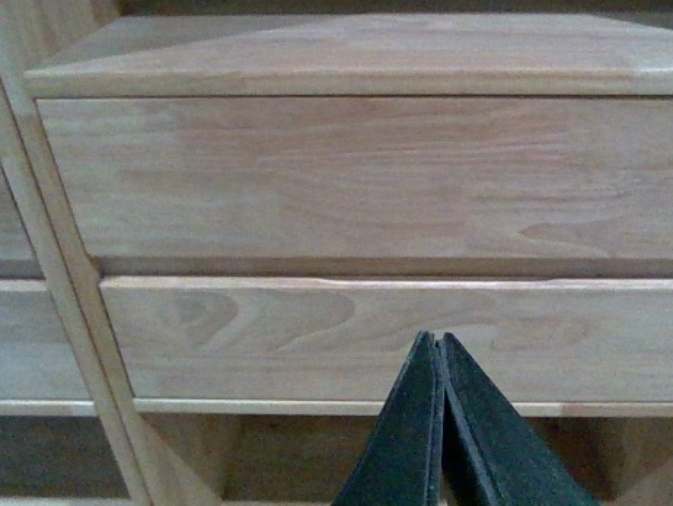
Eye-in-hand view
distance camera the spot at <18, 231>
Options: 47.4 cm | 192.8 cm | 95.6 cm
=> 47.4 cm
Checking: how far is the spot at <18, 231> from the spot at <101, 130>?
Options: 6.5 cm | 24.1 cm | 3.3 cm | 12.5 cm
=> 12.5 cm
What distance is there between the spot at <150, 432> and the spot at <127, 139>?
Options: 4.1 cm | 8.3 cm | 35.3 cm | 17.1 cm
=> 35.3 cm
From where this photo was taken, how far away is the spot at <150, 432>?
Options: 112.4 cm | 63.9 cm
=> 63.9 cm
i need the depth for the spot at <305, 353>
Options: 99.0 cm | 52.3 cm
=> 52.3 cm
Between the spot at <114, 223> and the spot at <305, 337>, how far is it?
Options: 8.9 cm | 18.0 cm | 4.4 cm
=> 18.0 cm
